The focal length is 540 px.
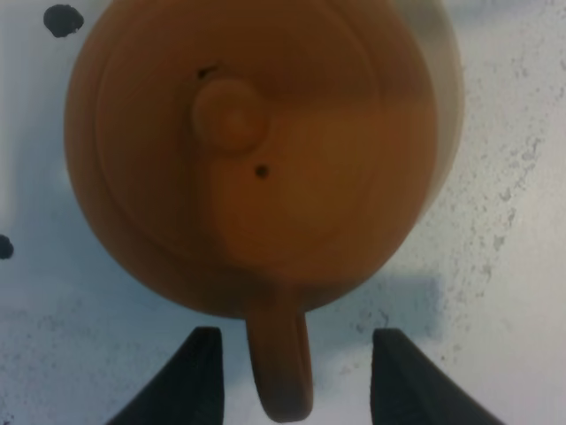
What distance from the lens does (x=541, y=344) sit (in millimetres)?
157

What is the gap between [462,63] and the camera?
0.148 m

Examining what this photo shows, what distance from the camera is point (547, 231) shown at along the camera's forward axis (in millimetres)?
152

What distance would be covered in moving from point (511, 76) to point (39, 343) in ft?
0.535

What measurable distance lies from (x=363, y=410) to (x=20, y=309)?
0.113m

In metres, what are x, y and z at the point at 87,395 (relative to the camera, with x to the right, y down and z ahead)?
(-0.062, 0.060, 0.174)

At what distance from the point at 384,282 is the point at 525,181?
0.159ft

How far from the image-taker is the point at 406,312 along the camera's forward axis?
162 millimetres

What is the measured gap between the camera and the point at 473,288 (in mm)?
158

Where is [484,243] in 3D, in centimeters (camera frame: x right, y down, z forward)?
(5.8, 1.0, 15.5)

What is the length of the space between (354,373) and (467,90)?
8.9cm

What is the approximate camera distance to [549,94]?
14.6 cm

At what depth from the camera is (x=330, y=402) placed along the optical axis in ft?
0.553

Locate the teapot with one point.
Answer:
(256,159)

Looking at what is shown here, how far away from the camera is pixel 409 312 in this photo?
0.530 feet
